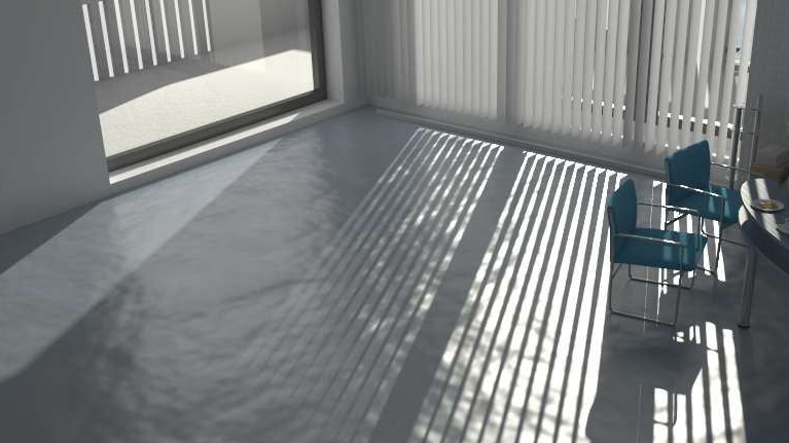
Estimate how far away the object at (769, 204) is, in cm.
480.5
